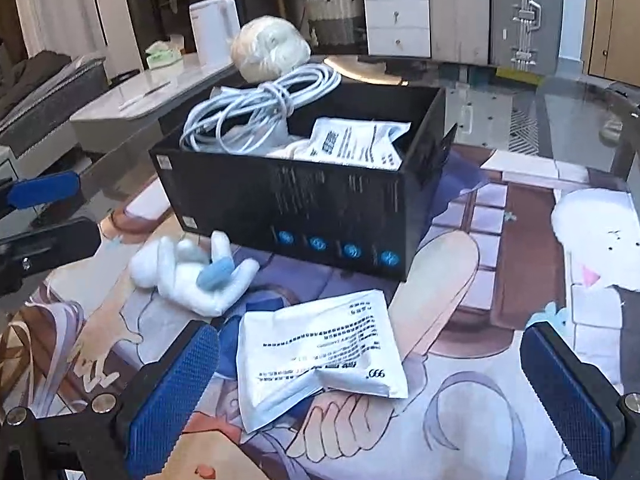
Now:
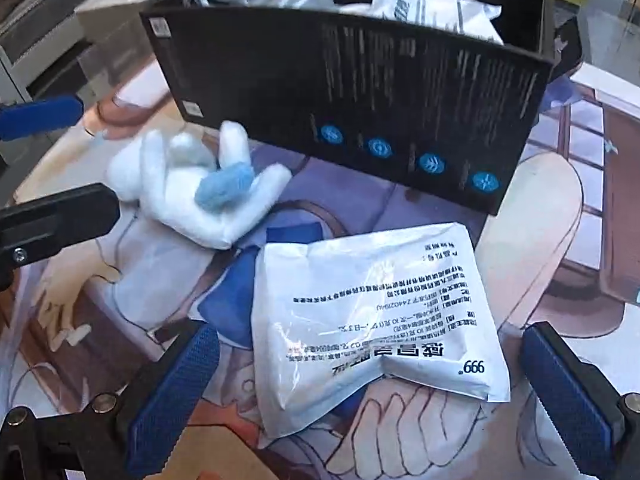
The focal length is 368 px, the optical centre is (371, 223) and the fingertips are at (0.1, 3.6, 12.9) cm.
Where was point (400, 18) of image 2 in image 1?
[326, 151]
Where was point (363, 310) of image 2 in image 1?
[308, 348]
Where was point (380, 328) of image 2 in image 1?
[319, 358]
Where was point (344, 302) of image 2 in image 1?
[296, 344]
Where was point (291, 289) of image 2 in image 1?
[261, 338]
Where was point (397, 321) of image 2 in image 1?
[331, 353]
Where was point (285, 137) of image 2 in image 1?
[256, 240]
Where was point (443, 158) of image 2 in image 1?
[359, 246]
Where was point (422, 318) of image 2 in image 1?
[346, 350]
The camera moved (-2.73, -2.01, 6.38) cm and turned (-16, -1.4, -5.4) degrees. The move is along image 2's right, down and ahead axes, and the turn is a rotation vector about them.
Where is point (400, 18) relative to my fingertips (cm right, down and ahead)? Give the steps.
In image 1: (326, 151)
Lens distortion: large, but it has little effect on this depth
With the camera's turn undone = (326, 151) rotated by (16, 1.4, 5.4) degrees = (344, 31)
Disparity in x = 344 − 400 = -56 px
Pixels from centre = 344 − 371 = -27 px
Depth = (focal length × move right − pixels from centre × move ahead) / disparity = (368 × (-2.73) − (-27) × 6.38) / (-56) = (-1004.64 − (-172.26)) / (-56) = -832.38 / (-56) = 14.9 cm
Right of the camera ≈ 1.4 cm
Down from the camera ≈ -9.4 cm
Offset = (right, down, depth) − fingertips = (1.4, -9.4, 14.9) − (0.1, 3.6, 12.9) = (1.3, -13.0, 2.0) cm
Between the fingers? no
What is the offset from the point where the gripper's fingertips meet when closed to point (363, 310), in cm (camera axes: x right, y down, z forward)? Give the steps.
In image 1: (308, 348)
Lens distortion: too large to triangulate
Estimated depth ≈ 11.6 cm
Right of the camera = (x − centre x) × depth / focal length = (363 − 371) × 11.6 / 368 = -0.3 cm
Down from the camera = (y − centre y) × depth / focal length = (310 − 223) × 11.6 / 368 = 2.7 cm
Offset = (right, down, depth) − fingertips = (-0.3, 2.7, 11.6) − (0.1, 3.6, 12.9) = (-0.4, -0.9, -1.3) cm
Between the fingers? maybe
